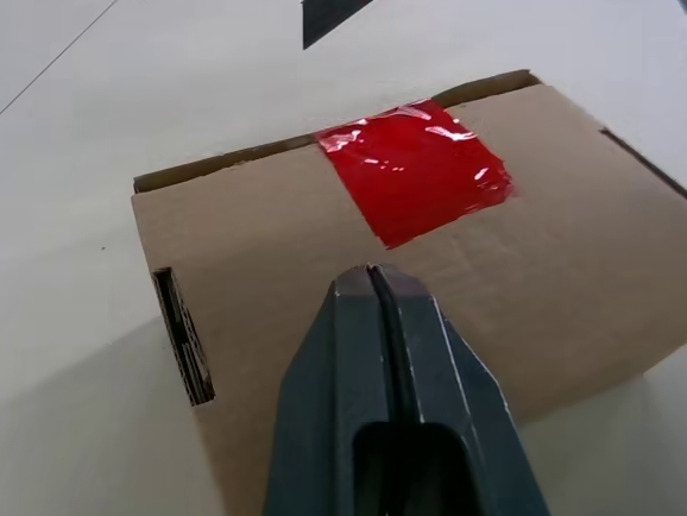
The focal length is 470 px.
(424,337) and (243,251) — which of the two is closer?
(424,337)

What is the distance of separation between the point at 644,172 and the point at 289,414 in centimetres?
12.1

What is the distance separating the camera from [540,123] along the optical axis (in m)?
0.140

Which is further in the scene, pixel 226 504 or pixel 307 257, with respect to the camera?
pixel 307 257

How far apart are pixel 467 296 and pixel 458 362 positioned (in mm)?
43

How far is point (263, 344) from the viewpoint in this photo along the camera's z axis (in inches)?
3.80

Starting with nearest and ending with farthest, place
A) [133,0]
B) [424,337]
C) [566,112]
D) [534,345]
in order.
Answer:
[424,337]
[534,345]
[566,112]
[133,0]

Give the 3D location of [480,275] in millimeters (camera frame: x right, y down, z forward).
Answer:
(32, 4, 110)

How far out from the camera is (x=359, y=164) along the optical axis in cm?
12.6

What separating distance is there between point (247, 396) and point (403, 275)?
0.037 m

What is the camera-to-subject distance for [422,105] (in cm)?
14.4

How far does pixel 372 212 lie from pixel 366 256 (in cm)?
1.3

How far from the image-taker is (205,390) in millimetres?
91

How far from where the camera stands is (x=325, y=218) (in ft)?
0.386

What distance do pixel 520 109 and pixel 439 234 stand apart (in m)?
0.058

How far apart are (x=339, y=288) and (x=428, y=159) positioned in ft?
0.208

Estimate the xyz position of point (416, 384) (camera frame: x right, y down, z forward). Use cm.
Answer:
(1.0, 1.7, 6.2)

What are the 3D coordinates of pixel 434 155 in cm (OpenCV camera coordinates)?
(2.5, -2.8, 12.8)

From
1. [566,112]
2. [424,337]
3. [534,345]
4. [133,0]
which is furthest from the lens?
[133,0]

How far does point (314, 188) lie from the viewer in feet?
0.404

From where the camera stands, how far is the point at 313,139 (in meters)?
0.135

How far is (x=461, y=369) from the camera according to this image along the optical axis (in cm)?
6.5

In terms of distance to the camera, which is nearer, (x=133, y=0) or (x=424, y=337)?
(x=424, y=337)
